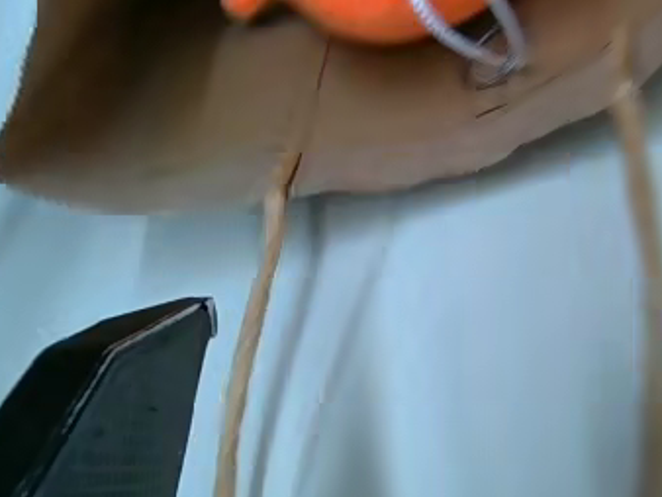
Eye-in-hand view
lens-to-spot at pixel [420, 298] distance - 0.148 metres.
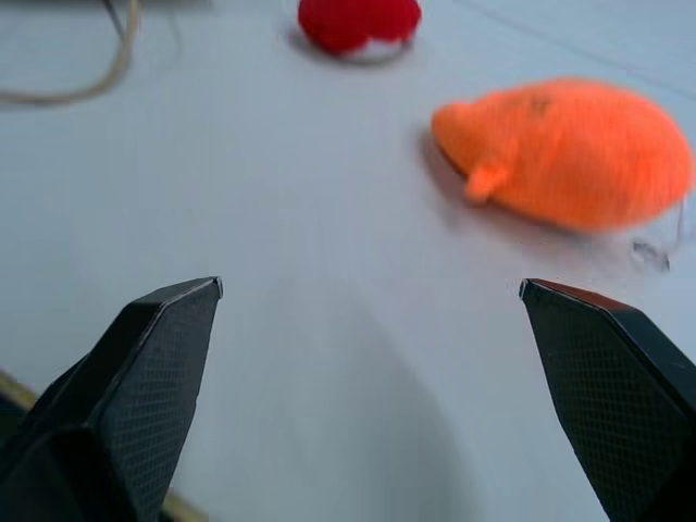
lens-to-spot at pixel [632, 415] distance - 0.064 metres.
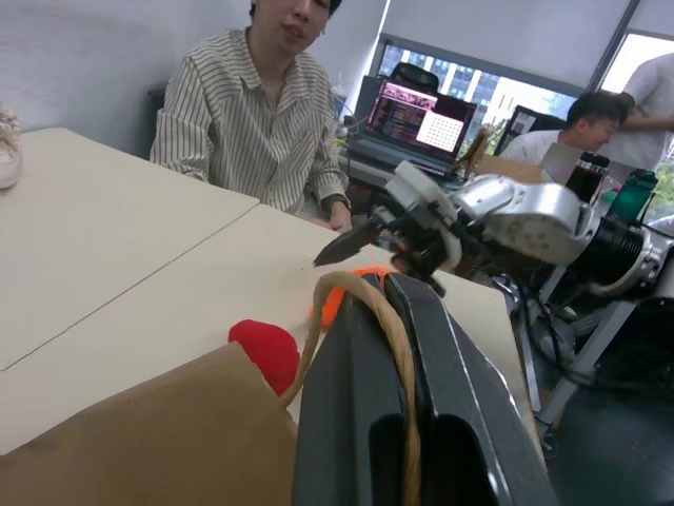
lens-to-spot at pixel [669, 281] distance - 0.351 metres.
